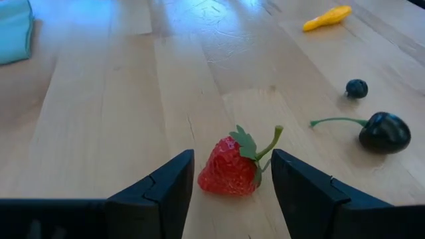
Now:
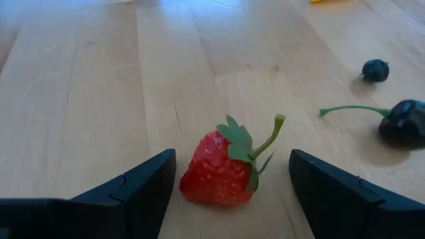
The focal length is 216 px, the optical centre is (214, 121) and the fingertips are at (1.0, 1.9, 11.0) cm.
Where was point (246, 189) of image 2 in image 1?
[251, 182]
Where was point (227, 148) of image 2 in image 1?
[238, 149]
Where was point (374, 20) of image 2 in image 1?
[358, 46]
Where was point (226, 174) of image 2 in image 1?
[235, 169]
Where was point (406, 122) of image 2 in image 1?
[378, 130]
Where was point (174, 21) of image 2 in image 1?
[186, 49]
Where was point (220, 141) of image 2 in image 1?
[232, 143]
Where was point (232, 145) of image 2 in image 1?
[242, 147]
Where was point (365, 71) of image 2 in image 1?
[348, 89]
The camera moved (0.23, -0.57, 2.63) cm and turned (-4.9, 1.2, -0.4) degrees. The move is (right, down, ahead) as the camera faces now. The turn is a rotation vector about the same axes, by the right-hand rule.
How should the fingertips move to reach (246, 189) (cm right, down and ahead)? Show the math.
In image 1: (251, 182)
Lens distortion: small
Corrected for the turn = (251, 182) rotated by (4.9, -1.2, 0.4) degrees = (245, 163)
Disparity in y = 163 - 189 = -26 px
Pixels from centre = 163 - 121 = 42 px
Depth = (focal length * move down - pixels from centre * move ahead) / disparity = (216 * (-0.57) - 42 * 2.63) / (-26) = (-123.12 - 110.46) / (-26) = -233.58 / (-26) = 9.0 cm
Right of the camera = (x - centre x) * depth / focal length = (246 - 214) * 9.0 / 216 = 1.3 cm
Down from the camera = (y - centre y) * depth / focal length = (189 - 121) * 9.0 / 216 = 2.8 cm
Offset = (right, down, depth) - fingertips = (1.3, 2.8, 9.0) - (1.0, 1.9, 11.0) = (0.3, 0.9, -2.0) cm
If I closed now, would that point be between the fingertips? yes
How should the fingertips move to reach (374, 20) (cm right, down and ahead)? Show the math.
In image 1: (358, 46)
Lens distortion: small
Corrected for the turn = (358, 46) rotated by (4.9, -1.2, 0.4) degrees = (357, 27)
Disparity in x = 357 - 374 = -17 px
Pixels from centre = 357 - 214 = 143 px
Depth = (focal length * move right - pixels from centre * move ahead) / disparity = (216 * 0.23 - 143 * 2.63) / (-17) = (49.68 - 376.09) / (-17) = -326.41 / (-17) = 19.2 cm
Right of the camera ~ 14.4 cm
Down from the camera ~ -9.2 cm
Offset = (right, down, depth) - fingertips = (14.4, -9.2, 19.2) - (1.0, 1.9, 11.0) = (13.4, -11.1, 8.2) cm
If I closed now, would that point be between the fingertips? no
